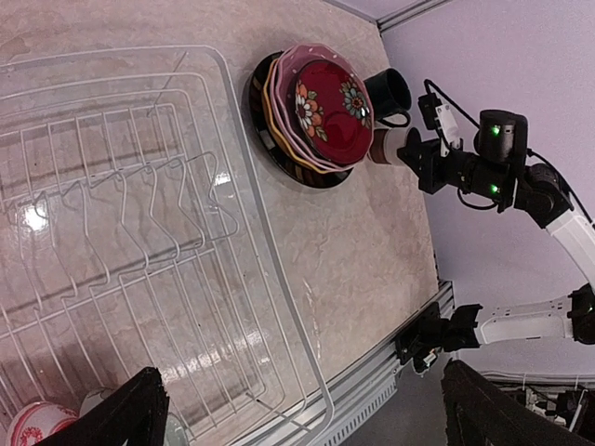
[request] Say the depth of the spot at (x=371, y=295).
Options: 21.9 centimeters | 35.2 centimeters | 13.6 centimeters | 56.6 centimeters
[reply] 56.6 centimeters
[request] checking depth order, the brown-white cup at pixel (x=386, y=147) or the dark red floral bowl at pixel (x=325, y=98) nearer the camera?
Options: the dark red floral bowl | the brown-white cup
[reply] the dark red floral bowl
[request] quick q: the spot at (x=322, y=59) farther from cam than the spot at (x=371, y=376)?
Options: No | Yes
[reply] No
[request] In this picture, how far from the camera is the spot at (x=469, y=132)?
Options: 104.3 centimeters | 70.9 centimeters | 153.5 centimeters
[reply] 70.9 centimeters
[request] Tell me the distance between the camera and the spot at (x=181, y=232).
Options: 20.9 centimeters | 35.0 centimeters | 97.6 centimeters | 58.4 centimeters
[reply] 35.0 centimeters
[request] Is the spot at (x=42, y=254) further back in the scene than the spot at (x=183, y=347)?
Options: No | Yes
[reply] No
